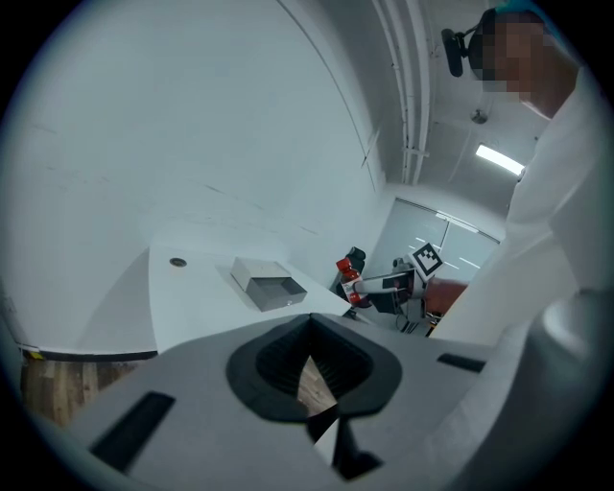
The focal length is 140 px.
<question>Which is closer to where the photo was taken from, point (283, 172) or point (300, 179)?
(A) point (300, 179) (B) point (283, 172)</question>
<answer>B</answer>
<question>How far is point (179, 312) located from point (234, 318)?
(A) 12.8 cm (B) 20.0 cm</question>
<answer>A</answer>
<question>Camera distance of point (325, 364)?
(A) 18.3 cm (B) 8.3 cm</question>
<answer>B</answer>
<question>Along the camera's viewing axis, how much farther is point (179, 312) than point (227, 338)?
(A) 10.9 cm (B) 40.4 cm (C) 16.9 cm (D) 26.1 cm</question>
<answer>C</answer>
